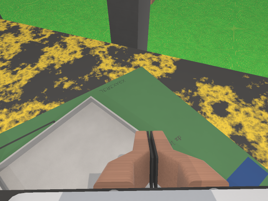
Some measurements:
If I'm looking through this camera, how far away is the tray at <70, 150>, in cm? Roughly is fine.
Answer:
25 cm
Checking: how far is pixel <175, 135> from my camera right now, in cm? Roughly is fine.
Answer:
27 cm
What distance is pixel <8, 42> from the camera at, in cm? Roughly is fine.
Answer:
44 cm
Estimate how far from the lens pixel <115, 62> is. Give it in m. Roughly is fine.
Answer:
0.39 m
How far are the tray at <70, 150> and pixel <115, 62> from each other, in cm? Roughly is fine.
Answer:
22 cm
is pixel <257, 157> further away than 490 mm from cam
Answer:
no
